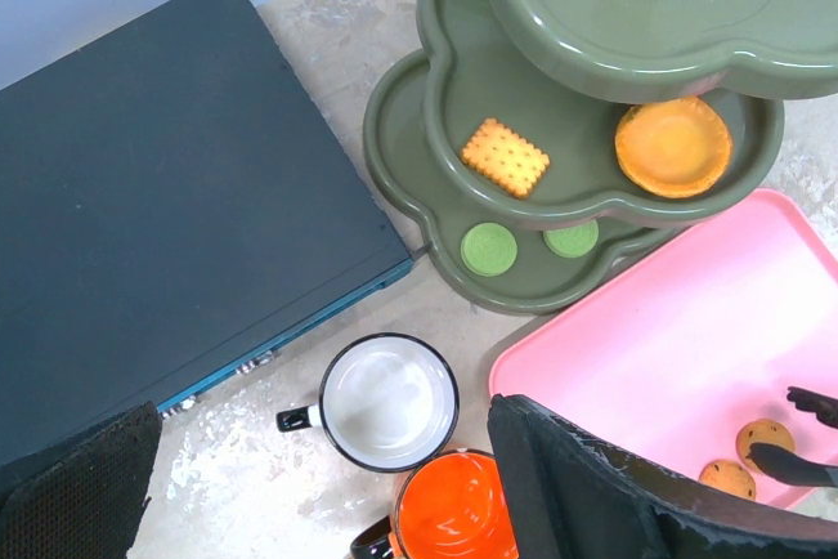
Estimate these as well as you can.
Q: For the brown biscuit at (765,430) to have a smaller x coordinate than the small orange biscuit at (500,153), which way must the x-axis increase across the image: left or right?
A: left
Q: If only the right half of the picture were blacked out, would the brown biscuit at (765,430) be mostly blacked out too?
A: yes
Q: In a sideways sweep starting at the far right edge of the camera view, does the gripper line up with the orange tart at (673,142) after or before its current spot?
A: before
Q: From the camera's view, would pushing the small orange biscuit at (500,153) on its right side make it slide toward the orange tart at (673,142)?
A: no
